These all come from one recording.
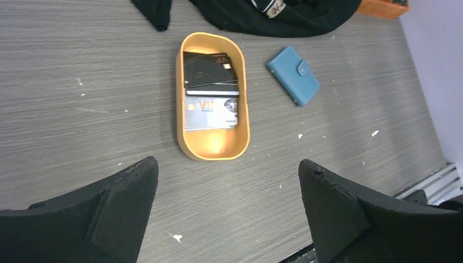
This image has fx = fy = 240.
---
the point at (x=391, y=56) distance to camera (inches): 25.4
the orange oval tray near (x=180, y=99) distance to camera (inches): 12.8
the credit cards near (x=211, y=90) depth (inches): 14.0
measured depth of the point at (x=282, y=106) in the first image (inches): 17.5
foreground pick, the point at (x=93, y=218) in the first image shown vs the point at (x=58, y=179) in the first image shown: point at (x=93, y=218) in the first image shown
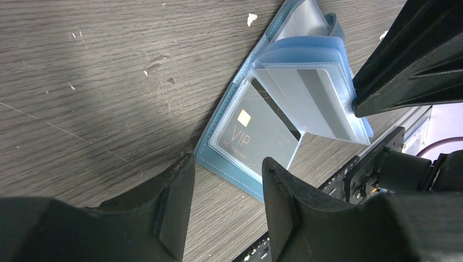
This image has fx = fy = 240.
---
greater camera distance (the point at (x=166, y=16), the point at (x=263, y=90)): point at (x=263, y=90)
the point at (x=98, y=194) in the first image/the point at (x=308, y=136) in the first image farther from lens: point at (x=308, y=136) in the first image
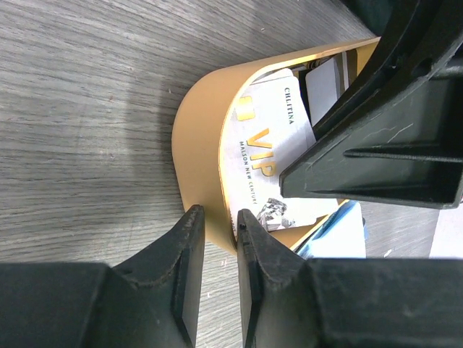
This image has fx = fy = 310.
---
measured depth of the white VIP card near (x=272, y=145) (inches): 6.5
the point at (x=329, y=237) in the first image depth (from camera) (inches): 4.0
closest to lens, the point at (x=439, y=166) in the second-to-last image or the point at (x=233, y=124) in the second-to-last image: point at (x=233, y=124) in the second-to-last image
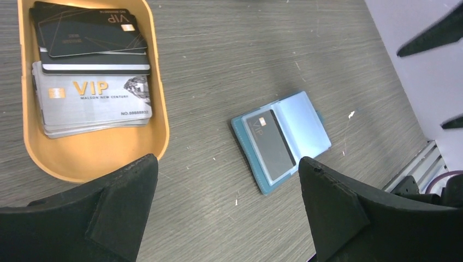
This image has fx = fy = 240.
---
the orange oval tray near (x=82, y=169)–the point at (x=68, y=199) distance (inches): 5.8
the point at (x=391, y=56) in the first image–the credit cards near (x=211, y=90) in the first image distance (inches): 22.6
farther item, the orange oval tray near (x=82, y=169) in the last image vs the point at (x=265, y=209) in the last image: point at (x=265, y=209) in the last image
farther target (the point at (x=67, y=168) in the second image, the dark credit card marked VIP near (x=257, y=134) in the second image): dark credit card marked VIP near (x=257, y=134) in the second image
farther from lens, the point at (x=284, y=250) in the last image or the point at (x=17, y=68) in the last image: point at (x=284, y=250) in the last image
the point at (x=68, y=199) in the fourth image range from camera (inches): 3.1
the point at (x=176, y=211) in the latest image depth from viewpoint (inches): 9.5
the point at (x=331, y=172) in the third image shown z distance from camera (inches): 6.0
